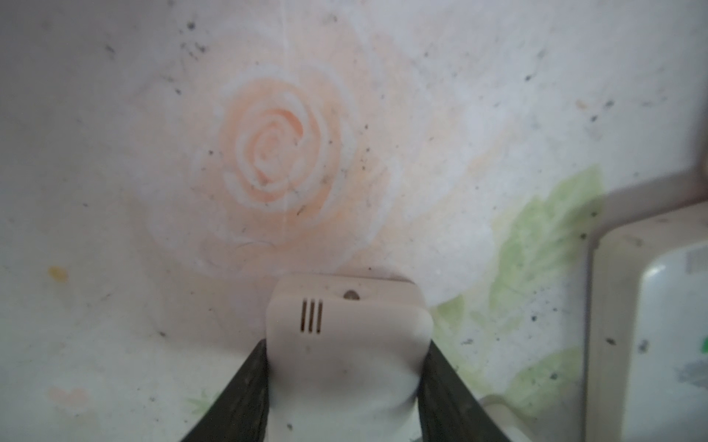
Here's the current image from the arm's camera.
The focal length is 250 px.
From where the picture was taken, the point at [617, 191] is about 3 inches away.
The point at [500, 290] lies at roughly 4 inches from the camera.
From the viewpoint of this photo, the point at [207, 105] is 3 inches away.
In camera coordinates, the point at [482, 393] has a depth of 4 inches.
